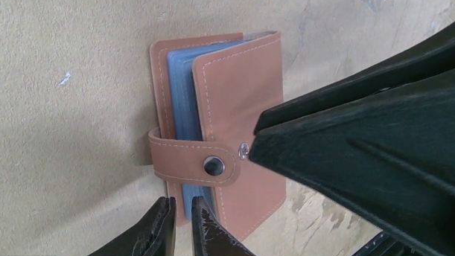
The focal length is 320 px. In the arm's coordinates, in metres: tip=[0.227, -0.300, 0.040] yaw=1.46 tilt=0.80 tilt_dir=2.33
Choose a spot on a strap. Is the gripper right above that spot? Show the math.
Strap: pixel (178, 155)
Going straight down, the gripper lands at: (152, 183)
Gap right in the picture: about 0.002 m
Gap up in the picture: about 0.021 m
Picture right, in the arm's axes = (cos(yaw), sin(yaw)) = (cos(1.46), sin(1.46)) = (0.111, 0.994)
Picture up, in the arm's axes = (-sin(yaw), cos(yaw)) = (-0.994, 0.111)
Move = gap right * picture right + gap up * picture up = 0.002 * (0.111, 0.994) + 0.021 * (-0.994, 0.111) = (-0.021, 0.004) m
New position = tip + move = (0.227, -0.300) + (-0.021, 0.004) = (0.206, -0.296) m
Distance to move = sqrt((-0.021)^2 + 0.004^2) = 0.021 m
Lined up (within 0.02 m)? 0.021 >= 0.02, so no
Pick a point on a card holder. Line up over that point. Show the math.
Card holder: pixel (237, 72)
Going straight down, the gripper lands at: (152, 183)
Gap right in the picture: about 0.033 m
Gap up in the picture: about 0.059 m
Picture right, in the arm's axes = (cos(yaw), sin(yaw)) = (cos(1.46), sin(1.46)) = (0.111, 0.994)
Picture up, in the arm's axes = (-sin(yaw), cos(yaw)) = (-0.994, 0.111)
Move = gap right * picture right + gap up * picture up = 0.033 * (0.111, 0.994) + 0.059 * (-0.994, 0.111) = (-0.055, 0.039) m
New position = tip + move = (0.227, -0.300) + (-0.055, 0.039) = (0.172, -0.261) m
Distance to move = sqrt((-0.055)^2 + 0.039^2) = 0.067 m
Lined up before moving (within 0.02 m)? 0.067 >= 0.02, so no
